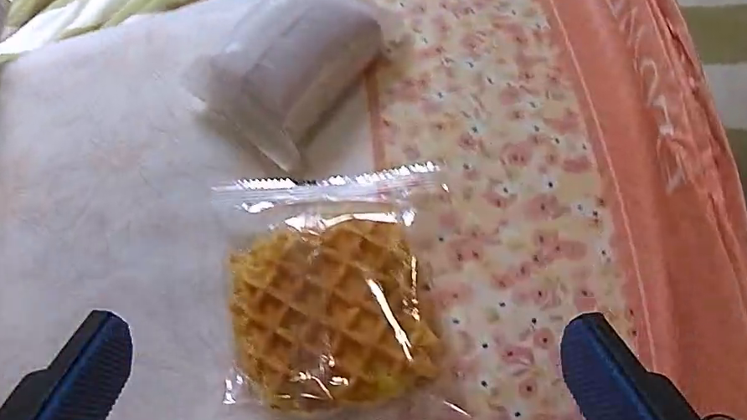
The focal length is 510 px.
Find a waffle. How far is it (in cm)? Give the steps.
Location: (315, 335)
Edge pixels: (233, 330), (416, 302)
Size in the image = sqrt((416 - 233)^2 + (330 - 302)^2) = 185 px
Actual size ≈ 7.4 cm
Depth = focal length * actual size / size in the image = 510 * 7.4 / 185 = 20.4 cm
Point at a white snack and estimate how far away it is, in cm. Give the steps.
Location: (310, 38)
Edge pixels: (238, 22), (341, 95)
Size in the image = sqrt((341 - 238)^2 + (95 - 22)^2) = 126 px
Actual size ≈ 6.5 cm
Depth = focal length * actual size / size in the image = 510 * 6.5 / 126 = 26.3 cm
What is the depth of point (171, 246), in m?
0.239
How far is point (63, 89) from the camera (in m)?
0.301
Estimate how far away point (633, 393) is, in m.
0.074
